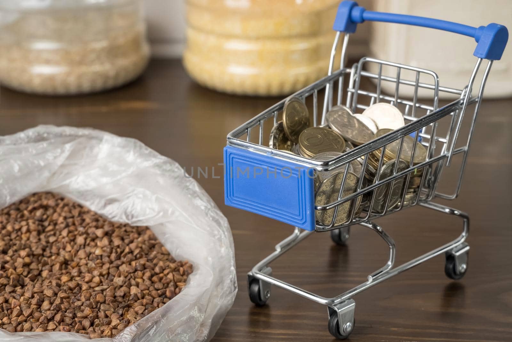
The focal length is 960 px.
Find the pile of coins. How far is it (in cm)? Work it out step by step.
Pixel: (344, 142)
Endpoints: (279, 122), (418, 191)
Apparent size = √((418 − 279)² + (191 − 122)²) = 155 px
True size ≈ 6.4 cm
Depth = focal length × true size ÷ apparent size = 960 × 6.4 ÷ 155 = 39.6 cm
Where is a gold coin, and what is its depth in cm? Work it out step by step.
Pixel: (332, 196)
Endpoints: (327, 224), (348, 172)
Apparent size = √((348 − 327)² + (224 − 172)²) = 56 px
True size ≈ 2.2 cm
Depth = focal length × true size ÷ apparent size = 960 × 2.2 ÷ 56 = 37.7 cm
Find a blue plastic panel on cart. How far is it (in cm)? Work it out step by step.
Pixel: (270, 187)
Endpoints: (225, 163), (314, 211)
Apparent size = √((314 − 225)² + (211 − 163)²) = 101 px
True size ≈ 3.9 cm
Depth = focal length × true size ÷ apparent size = 960 × 3.9 ÷ 101 = 37.1 cm
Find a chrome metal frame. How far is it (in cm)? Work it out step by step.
Pixel: (416, 124)
Endpoints: (301, 295), (426, 69)
Apparent size = √((426 − 301)² + (295 − 69)²) = 258 px
True size ≈ 11.0 cm
Depth = focal length × true size ÷ apparent size = 960 × 11.0 ÷ 258 = 40.9 cm
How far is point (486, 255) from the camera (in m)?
0.45
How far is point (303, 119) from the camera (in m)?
0.41
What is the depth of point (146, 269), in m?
0.41
